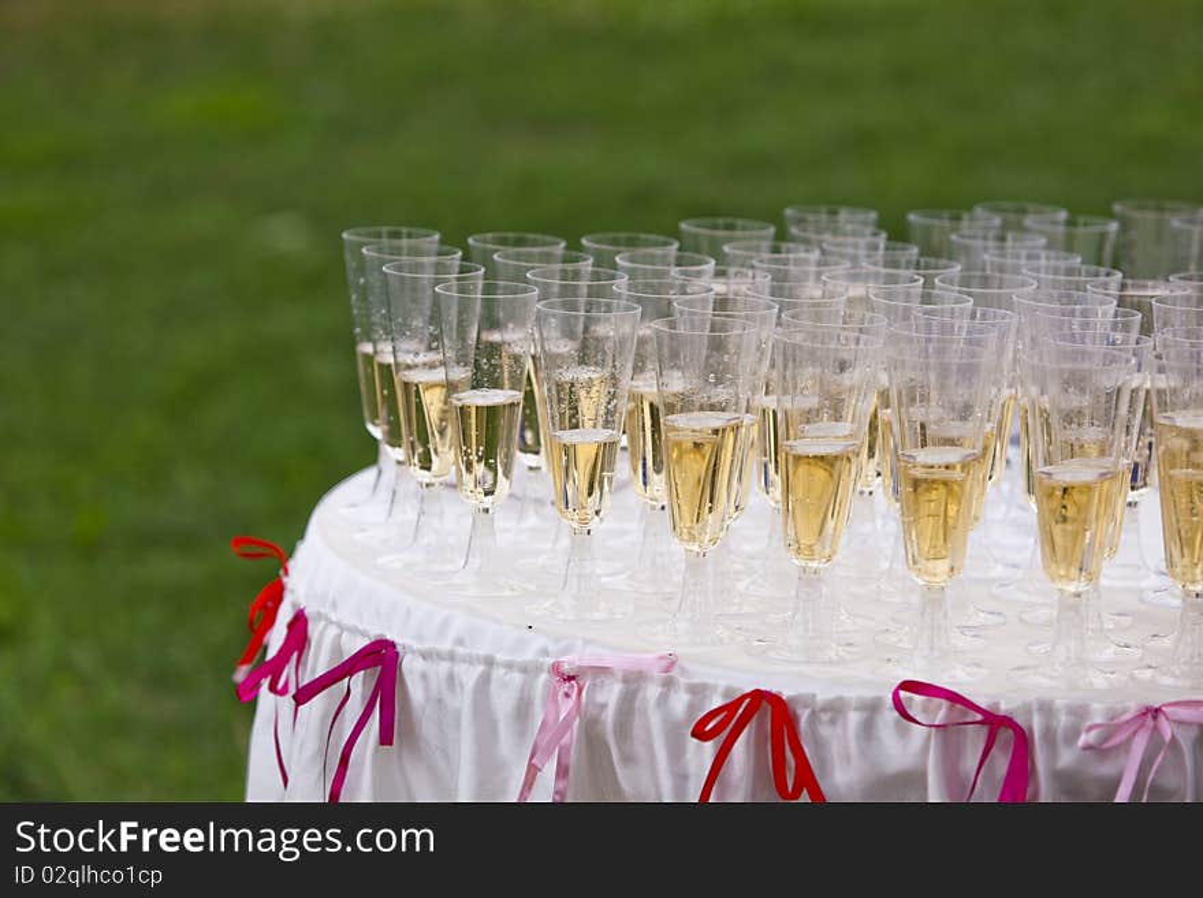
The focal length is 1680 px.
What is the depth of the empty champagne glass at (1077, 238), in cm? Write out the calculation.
Edge pixels: (1025, 226), (1116, 242)
Actual size ≈ 19.1 cm
Size in the image = √((1116 - 1025)² + (242 - 226)²) = 92 px
Distance = focal length × actual size / size in the image = 1680 × 19.1 / 92 = 348.8 cm
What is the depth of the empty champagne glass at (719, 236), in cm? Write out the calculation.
Edge pixels: (679, 238), (774, 238)
Actual size ≈ 18.4 cm
Size in the image = 774 - 679 = 95 px
Distance = focal length × actual size / size in the image = 1680 × 18.4 / 95 = 325.4 cm
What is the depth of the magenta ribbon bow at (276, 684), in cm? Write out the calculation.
Edge pixels: (305, 612), (281, 783)
Actual size ≈ 28.8 cm
Size in the image = √((305 - 281)² + (783 - 612)²) = 173 px
Distance = focal length × actual size / size in the image = 1680 × 28.8 / 173 = 279.7 cm
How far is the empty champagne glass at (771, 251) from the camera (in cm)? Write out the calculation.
Edge pixels: (721, 253), (820, 253)
Actual size ≈ 18.1 cm
Size in the image = 820 - 721 = 99 px
Distance = focal length × actual size / size in the image = 1680 × 18.1 / 99 = 307.2 cm
